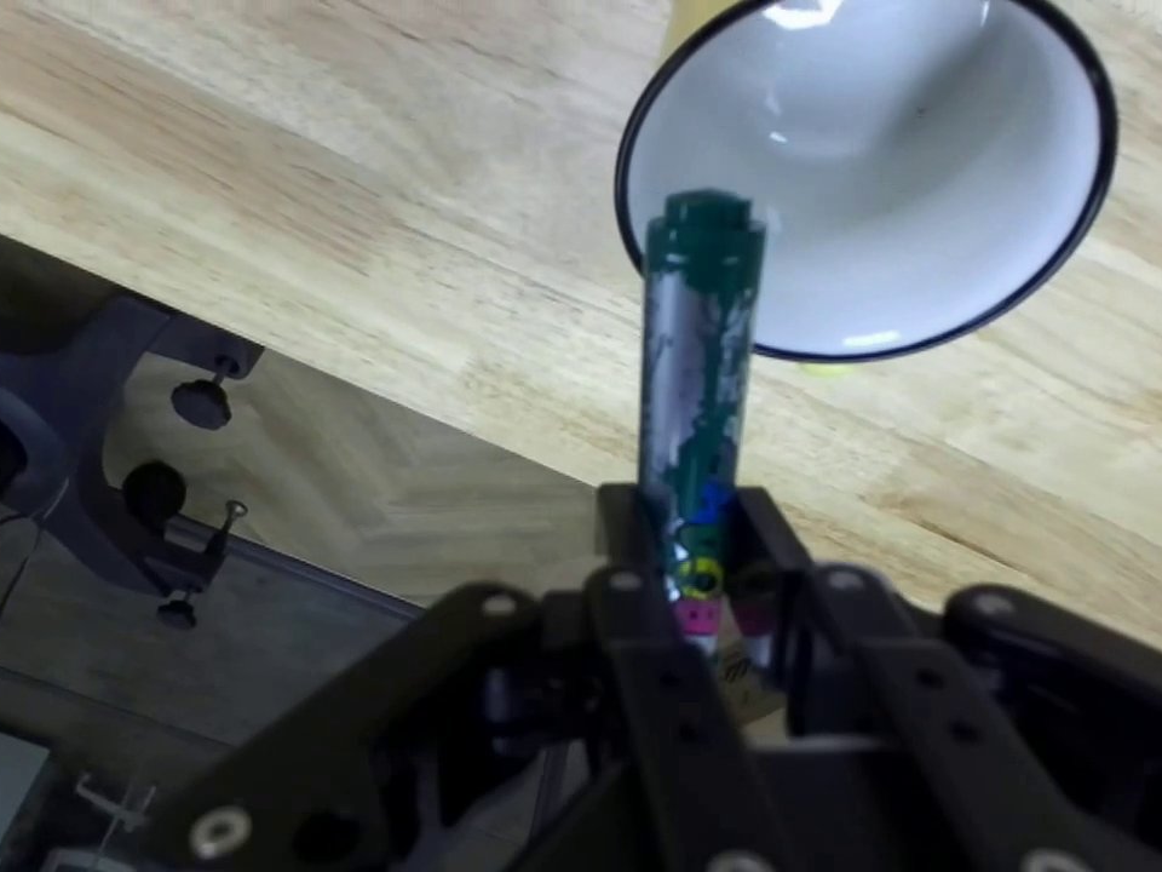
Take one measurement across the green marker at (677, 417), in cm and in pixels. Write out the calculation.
True span: about 1.7 cm
Edges: (641, 413), (741, 425)
Span in the image = sqrt((741 - 641)^2 + (425 - 413)^2) = 101 px
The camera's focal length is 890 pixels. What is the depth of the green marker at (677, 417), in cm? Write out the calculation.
Distance = focal length * true span / span in the image = 890 * 1.7 / 101 = 15.0 cm
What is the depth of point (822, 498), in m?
0.40
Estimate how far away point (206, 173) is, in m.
0.33
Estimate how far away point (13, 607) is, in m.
2.51
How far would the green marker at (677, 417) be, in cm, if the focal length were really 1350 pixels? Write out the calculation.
Distance = focal length * true span / span in the image = 1350 * 1.7 / 101 = 22.7 cm
